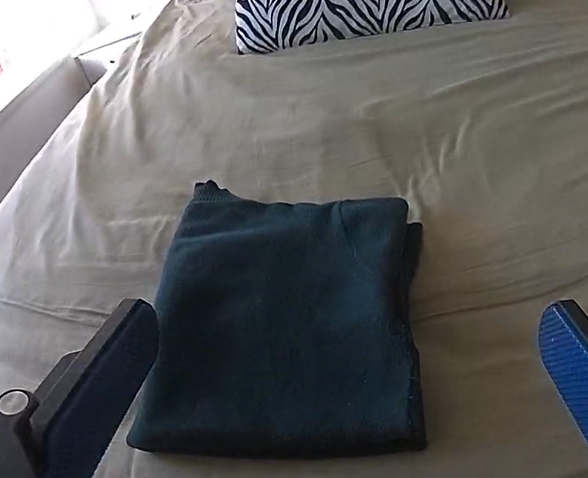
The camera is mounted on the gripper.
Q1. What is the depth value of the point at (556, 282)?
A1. 37.8cm or so.

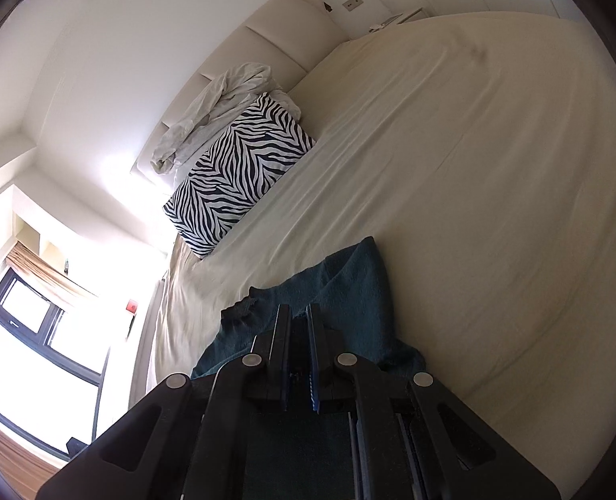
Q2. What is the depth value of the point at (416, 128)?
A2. 34.5cm or so.

